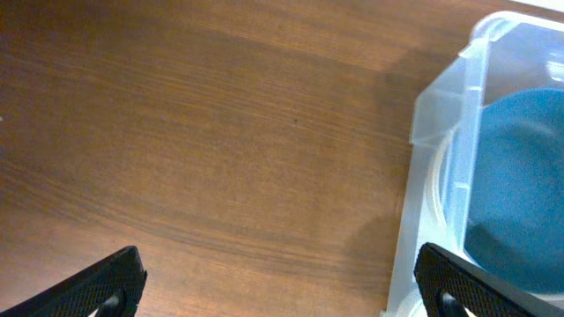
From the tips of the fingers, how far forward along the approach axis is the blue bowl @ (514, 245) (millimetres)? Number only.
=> 177
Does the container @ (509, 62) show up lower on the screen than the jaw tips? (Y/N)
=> N
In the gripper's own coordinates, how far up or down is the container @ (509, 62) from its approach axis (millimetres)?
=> up: 34
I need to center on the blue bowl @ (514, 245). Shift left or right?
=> right
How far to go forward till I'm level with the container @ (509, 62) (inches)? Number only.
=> 9.3
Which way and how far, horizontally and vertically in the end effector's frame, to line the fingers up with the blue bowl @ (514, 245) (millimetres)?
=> right: 264, down: 158
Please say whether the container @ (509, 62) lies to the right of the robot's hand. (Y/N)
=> Y
